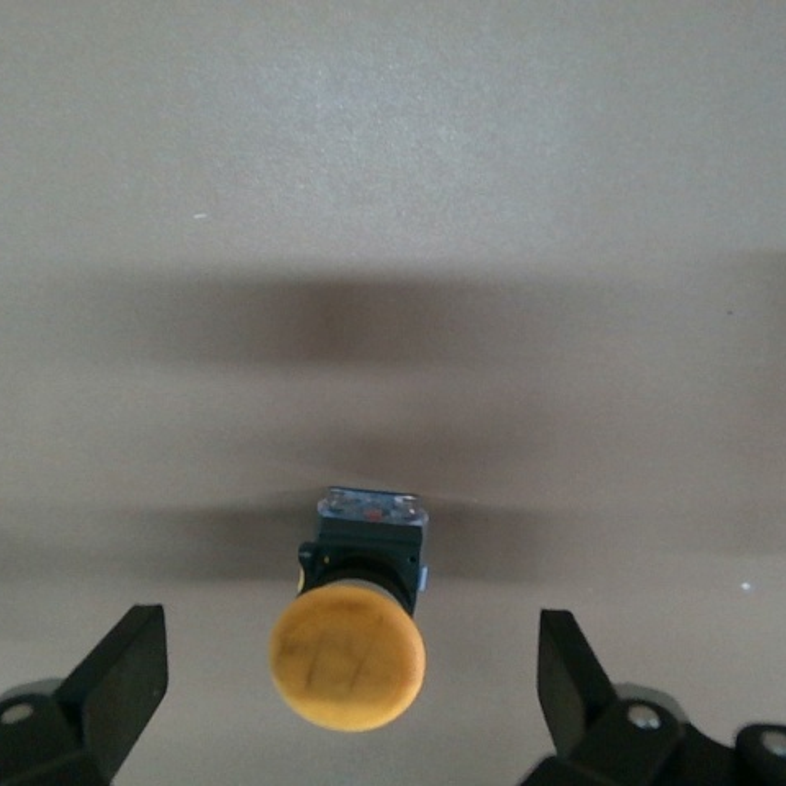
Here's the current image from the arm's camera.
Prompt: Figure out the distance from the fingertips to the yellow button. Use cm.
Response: 1.3 cm

